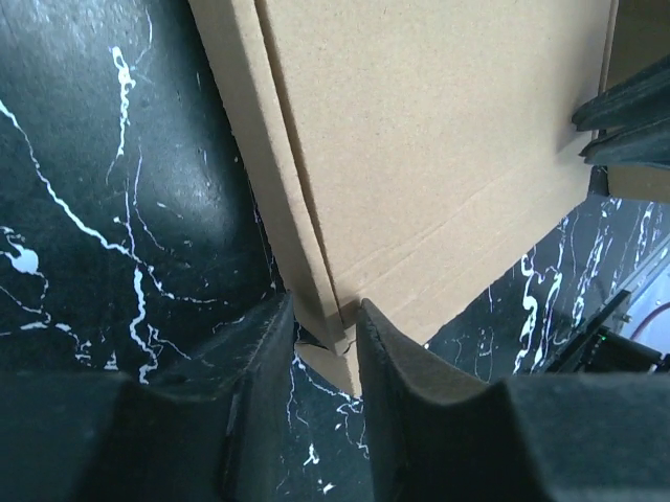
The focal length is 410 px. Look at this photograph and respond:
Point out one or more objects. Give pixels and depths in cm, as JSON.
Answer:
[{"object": "paper box", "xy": [419, 146], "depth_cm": 14.2}]

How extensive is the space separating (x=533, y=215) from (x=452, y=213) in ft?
0.24

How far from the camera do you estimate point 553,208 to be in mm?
226

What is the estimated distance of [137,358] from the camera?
0.443ft

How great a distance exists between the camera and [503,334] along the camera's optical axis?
31.6 centimetres

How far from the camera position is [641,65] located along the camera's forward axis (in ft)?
0.91

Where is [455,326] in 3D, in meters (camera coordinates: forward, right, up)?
(0.264, 0.083, -0.047)

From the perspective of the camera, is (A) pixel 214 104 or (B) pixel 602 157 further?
(B) pixel 602 157

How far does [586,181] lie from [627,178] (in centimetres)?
12.7

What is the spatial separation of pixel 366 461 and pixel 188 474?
0.22 metres

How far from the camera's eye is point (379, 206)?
0.14m

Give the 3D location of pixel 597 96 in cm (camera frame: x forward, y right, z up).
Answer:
(19.8, 13.2, 7.7)

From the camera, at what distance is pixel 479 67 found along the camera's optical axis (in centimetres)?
15.1

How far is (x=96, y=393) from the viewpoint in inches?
1.29

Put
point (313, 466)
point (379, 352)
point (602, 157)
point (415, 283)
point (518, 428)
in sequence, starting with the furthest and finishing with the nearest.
point (313, 466), point (602, 157), point (415, 283), point (379, 352), point (518, 428)

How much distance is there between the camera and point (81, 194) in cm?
11.0

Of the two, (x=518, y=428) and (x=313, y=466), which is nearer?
(x=518, y=428)

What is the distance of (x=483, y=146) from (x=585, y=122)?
81 mm
